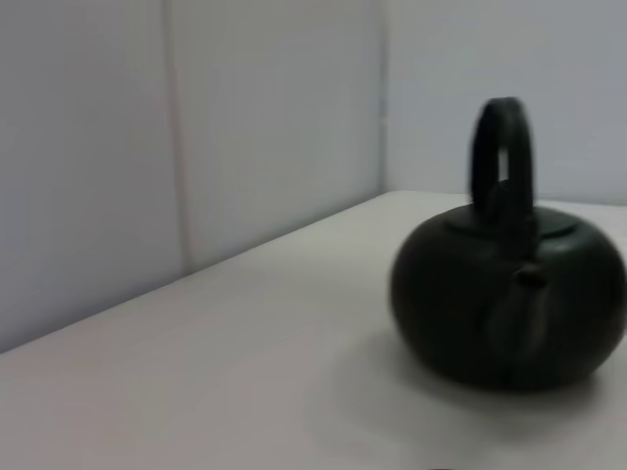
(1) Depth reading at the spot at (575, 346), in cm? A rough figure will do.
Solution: About 30 cm from the camera.
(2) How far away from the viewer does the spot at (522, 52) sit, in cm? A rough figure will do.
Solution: About 74 cm from the camera.
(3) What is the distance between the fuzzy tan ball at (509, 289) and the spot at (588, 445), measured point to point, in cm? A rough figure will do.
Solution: I can't find the fuzzy tan ball in this picture.
